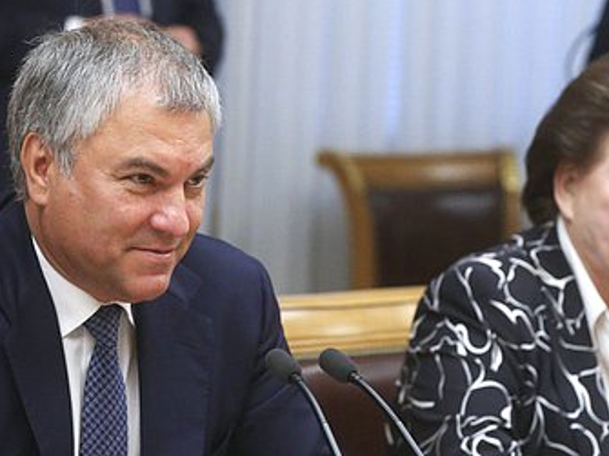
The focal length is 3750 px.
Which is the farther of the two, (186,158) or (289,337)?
(289,337)

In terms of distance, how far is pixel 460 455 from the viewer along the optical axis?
18.5ft

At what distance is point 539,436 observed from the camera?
587 cm

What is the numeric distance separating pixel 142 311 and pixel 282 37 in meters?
5.43

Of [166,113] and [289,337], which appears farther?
[289,337]

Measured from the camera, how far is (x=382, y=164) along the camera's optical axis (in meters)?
9.94

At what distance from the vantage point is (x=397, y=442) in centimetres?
600

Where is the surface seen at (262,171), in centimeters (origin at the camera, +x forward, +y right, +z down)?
(1041, -12, -16)

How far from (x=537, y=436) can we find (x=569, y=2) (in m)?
5.34

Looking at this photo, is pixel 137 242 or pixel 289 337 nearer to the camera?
pixel 137 242

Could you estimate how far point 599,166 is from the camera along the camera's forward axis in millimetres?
6134

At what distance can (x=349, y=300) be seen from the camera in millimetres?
6532

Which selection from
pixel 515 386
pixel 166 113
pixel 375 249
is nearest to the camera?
pixel 166 113

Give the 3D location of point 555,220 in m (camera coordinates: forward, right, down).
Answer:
(6.29, 0.42, -0.01)

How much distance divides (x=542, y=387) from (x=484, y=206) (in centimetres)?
414

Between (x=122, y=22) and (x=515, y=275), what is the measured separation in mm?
1419

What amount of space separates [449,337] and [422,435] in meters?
0.16

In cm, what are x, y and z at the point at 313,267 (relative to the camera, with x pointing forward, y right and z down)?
(1058, 3, 11)

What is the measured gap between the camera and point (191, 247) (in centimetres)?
522

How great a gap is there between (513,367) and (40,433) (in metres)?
1.39

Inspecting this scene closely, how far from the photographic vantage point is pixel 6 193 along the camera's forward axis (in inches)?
200

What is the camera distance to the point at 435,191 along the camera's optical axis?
9956 millimetres

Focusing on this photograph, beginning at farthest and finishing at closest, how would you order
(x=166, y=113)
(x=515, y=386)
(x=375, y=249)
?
(x=375, y=249), (x=515, y=386), (x=166, y=113)
